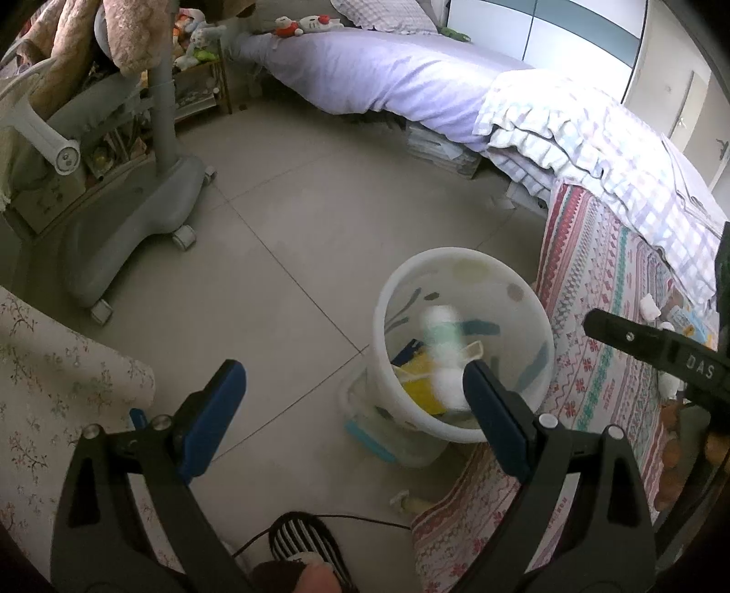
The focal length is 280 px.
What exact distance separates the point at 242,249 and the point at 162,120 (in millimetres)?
455

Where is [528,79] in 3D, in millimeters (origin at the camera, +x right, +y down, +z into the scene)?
(353, -421, 366)

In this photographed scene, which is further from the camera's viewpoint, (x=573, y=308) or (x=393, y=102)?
(x=393, y=102)

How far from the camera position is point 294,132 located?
0.981 metres

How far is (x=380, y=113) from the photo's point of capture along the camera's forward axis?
95.0 cm

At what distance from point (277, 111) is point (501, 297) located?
51.52 inches

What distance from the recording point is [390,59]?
1.894 ft

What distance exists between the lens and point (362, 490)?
381 millimetres

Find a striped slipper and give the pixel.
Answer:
(304, 541)

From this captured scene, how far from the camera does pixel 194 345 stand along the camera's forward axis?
1.665 feet

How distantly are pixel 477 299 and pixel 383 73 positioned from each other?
67.6 cm

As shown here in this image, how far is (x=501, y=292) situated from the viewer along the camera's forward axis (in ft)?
0.907

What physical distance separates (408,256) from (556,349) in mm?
469

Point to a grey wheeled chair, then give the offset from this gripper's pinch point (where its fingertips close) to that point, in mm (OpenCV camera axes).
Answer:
(137,201), offset (-605, -275, 455)

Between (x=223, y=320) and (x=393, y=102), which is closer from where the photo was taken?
(x=223, y=320)

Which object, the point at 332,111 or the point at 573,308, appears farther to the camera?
the point at 332,111

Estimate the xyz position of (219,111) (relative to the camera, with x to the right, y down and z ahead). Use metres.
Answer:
(-0.710, -0.928, 1.141)

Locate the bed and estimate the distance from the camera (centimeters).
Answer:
(388, 69), 59.0 centimeters

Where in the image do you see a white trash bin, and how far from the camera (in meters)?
[456,269], 0.285 meters

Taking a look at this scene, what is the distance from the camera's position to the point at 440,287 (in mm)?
315

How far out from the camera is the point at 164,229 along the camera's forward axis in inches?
23.46
